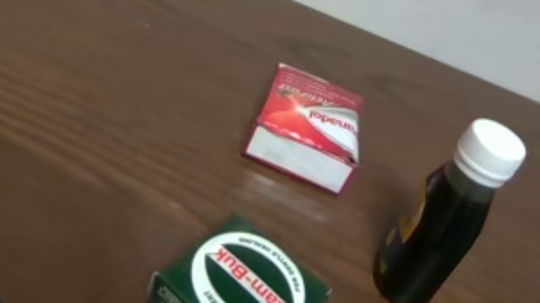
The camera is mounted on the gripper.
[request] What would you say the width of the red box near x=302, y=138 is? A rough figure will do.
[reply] Best guess: 7 cm.
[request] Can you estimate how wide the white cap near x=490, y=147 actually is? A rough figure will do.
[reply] Just about 3 cm.
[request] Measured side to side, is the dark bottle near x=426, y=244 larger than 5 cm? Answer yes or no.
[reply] no
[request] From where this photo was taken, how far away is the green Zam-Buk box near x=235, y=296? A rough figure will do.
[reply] The green Zam-Buk box near x=235, y=296 sits about 26 cm away.
